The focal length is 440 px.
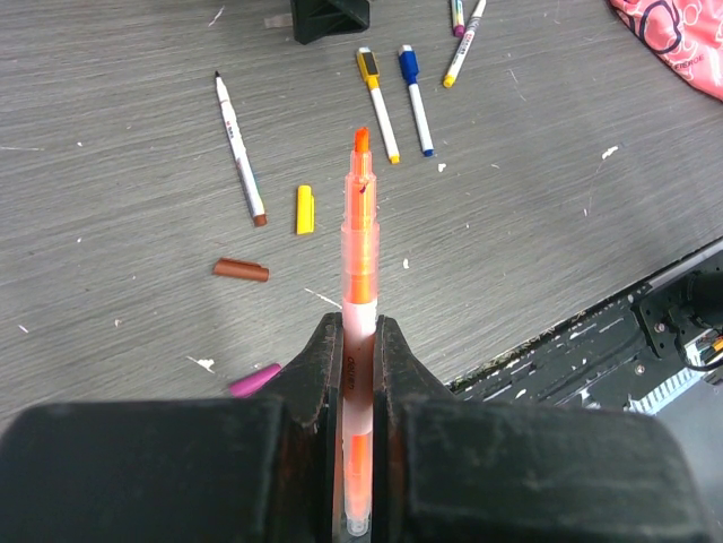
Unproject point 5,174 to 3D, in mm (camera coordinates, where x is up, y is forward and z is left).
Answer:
(69, 306, 250)

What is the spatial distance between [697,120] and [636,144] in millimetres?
133

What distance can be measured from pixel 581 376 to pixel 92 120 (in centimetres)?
50.0

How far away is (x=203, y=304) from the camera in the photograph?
33.9 centimetres

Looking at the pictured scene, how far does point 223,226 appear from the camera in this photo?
353 millimetres

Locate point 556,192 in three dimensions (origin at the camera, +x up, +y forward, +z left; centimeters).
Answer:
(8.8, 48.1, -21.3)

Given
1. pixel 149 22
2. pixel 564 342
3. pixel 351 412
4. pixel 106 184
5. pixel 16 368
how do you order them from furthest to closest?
pixel 564 342 > pixel 149 22 > pixel 106 184 > pixel 16 368 > pixel 351 412

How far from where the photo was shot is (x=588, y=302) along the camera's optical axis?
47.4cm

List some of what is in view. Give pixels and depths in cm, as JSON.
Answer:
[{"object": "yellow cap", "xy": [304, 209], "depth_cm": 36.8}, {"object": "short brown cap", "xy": [241, 269], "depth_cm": 34.3}]

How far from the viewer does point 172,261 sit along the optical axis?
0.336m

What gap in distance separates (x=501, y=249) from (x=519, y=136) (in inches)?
5.15

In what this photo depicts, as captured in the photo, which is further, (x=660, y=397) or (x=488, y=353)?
(x=660, y=397)

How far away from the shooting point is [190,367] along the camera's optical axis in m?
0.330

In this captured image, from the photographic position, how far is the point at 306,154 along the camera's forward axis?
386mm

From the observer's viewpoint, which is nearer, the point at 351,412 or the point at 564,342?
the point at 351,412

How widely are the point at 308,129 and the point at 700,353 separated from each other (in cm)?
52.1

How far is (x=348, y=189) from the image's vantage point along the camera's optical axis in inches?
4.41

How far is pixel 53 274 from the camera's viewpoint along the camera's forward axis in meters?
0.308
